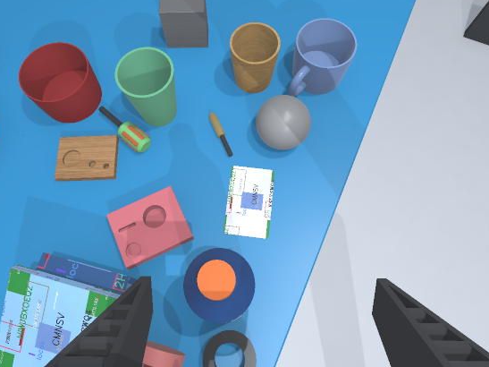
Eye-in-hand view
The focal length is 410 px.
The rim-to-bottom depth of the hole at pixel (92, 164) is 0.5 centimeters.
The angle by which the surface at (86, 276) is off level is 0°.
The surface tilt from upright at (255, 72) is 4°.
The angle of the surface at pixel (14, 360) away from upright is 65°.
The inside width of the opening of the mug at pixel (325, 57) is 7.0 centimeters.
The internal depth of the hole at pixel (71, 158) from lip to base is 0.5 centimeters.
